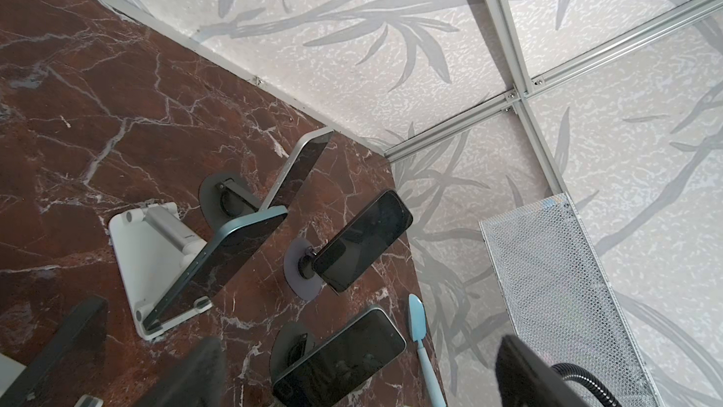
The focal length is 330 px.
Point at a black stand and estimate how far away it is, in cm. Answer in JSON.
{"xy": [294, 342], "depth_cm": 43.4}
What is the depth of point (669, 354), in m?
0.599
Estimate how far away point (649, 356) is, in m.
0.613
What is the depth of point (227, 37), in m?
0.516
